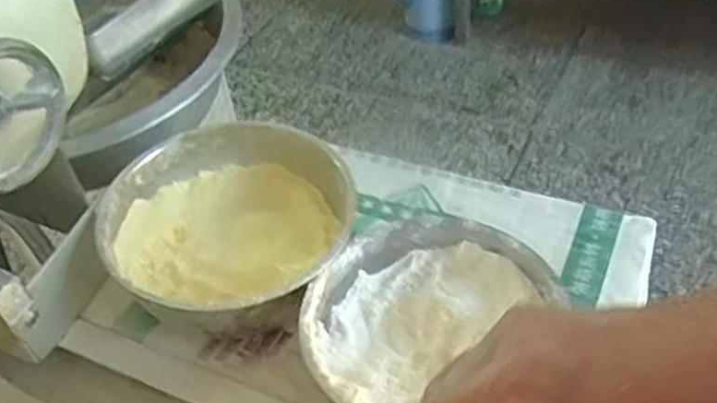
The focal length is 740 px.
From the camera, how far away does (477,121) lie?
1.908 meters

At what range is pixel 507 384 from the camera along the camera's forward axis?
25.6cm

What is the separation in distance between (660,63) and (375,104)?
80.7 centimetres

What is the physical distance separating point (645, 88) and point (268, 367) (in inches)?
62.56

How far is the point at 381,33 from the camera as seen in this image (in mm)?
2301

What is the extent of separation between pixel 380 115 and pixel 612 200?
0.621 m

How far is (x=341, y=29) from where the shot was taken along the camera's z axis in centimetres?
234.4

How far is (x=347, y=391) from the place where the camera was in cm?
57.6

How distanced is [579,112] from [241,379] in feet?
4.763

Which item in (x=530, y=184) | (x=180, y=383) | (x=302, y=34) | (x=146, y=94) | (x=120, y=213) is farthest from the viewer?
(x=302, y=34)

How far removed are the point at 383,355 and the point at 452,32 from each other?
158.3 centimetres

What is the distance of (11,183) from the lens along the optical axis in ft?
1.515

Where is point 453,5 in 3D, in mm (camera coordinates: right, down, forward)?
(267, -553, 2079)

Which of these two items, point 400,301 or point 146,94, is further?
point 146,94

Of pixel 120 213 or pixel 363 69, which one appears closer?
pixel 120 213

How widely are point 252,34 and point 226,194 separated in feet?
5.115

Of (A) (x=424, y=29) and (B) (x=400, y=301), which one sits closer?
(B) (x=400, y=301)

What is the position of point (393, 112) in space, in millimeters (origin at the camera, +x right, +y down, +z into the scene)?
(93, -237, 1958)

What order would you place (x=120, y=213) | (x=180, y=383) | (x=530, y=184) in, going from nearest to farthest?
(x=180, y=383), (x=120, y=213), (x=530, y=184)

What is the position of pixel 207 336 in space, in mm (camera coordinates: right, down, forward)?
(-148, 131, 717)

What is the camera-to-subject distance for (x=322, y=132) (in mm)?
1938

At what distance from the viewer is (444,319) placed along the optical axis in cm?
68.0

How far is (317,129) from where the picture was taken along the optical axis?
6.329 ft
